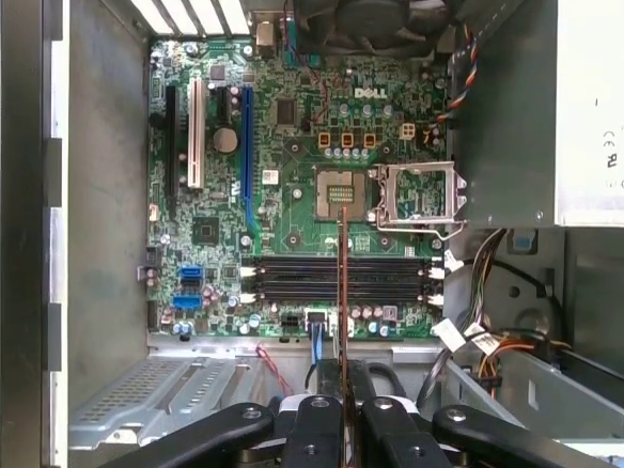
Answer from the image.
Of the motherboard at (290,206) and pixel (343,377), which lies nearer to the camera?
pixel (343,377)
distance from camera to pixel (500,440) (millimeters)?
94mm
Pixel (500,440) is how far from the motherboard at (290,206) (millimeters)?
269mm
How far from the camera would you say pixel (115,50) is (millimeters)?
297mm
